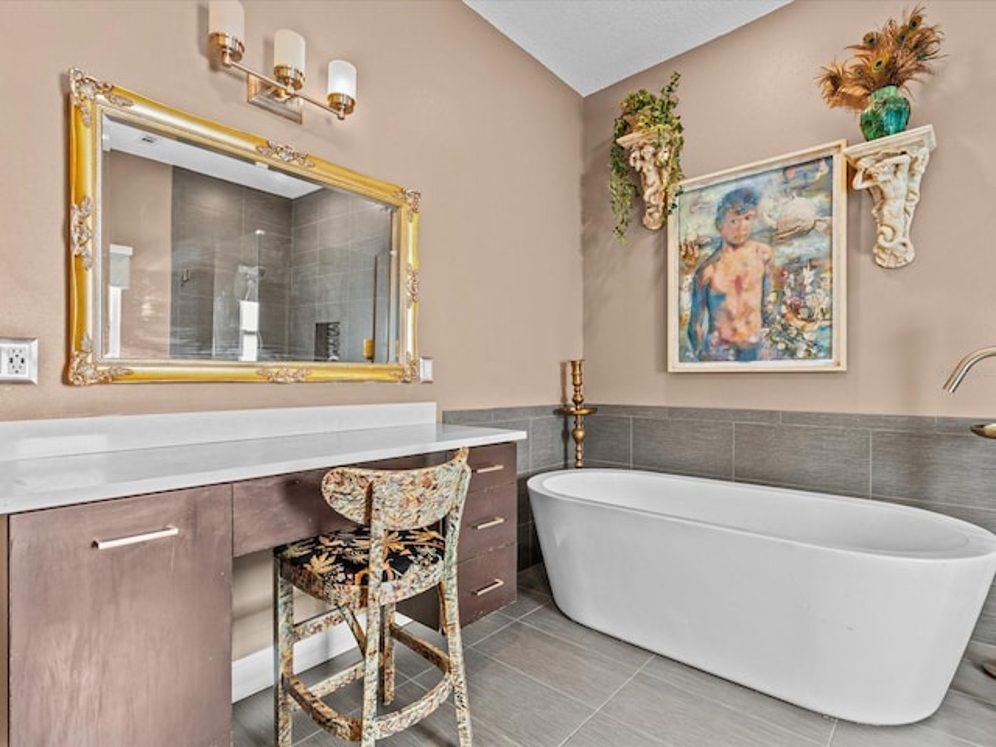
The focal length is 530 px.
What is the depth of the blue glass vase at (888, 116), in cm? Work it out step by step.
Edges: (885, 86), (885, 136)
Physical size ≈ 21.0 cm
Size in the image = 136 − 86 = 50 px
Distance = focal length × physical size ÷ size in the image = 530 × 21.0 ÷ 50 = 222.6 cm
